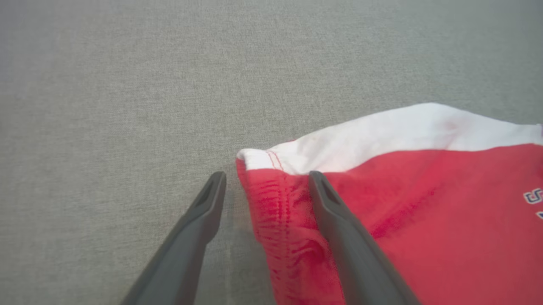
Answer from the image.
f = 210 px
> How far away does point (333, 101) sit from the point where this was shot? Measure in inches. Roughly is fine.
About 7 inches.
> Could you estimate how far point (54, 45) is from the camera? Measure in inches. Roughly is fine.
Approximately 6 inches.
> From the camera's viewpoint, is point (109, 291) closer in than point (425, 101)?
yes
> Any idea how far point (272, 56) is from point (425, 101)? Measure in inches. Roughly is fine.
It's about 6 inches.
> Point (241, 13) — depth? Measure in inches. Roughly is fine.
8 inches.
